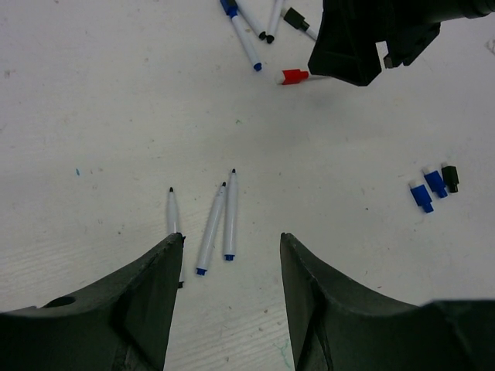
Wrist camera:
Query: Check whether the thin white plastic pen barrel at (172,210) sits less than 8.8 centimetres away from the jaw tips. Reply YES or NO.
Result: NO
